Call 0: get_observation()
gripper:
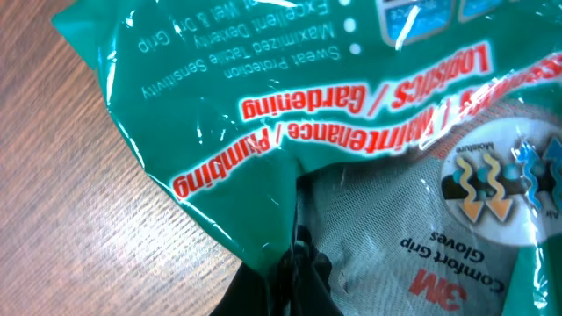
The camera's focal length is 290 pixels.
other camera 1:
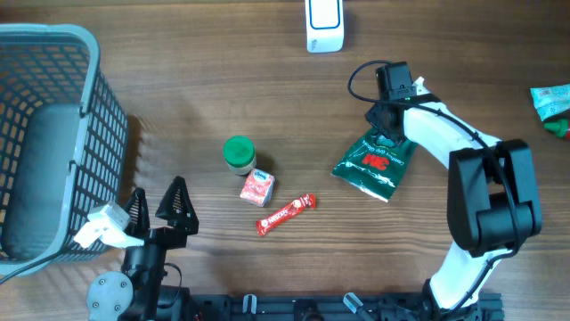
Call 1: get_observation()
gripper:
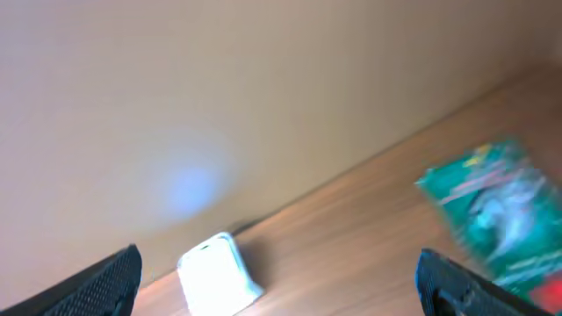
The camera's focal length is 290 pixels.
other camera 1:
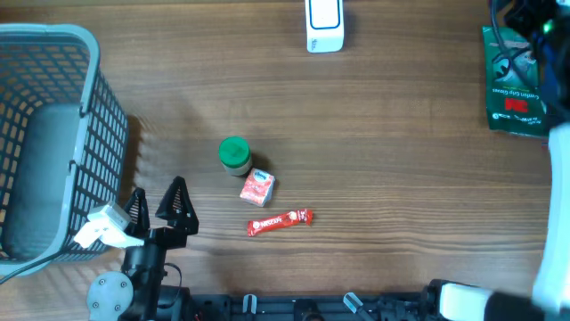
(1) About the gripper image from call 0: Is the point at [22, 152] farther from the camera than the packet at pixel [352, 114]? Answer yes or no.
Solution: Yes
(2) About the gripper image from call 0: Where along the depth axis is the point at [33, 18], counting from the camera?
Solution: Looks like 0.104 m.
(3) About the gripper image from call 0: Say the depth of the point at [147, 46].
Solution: It's about 0.089 m away.
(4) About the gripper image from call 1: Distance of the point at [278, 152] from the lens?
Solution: 0.500 m, roughly.
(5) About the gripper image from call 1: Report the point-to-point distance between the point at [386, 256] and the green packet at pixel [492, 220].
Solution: Somewhere around 0.161 m.
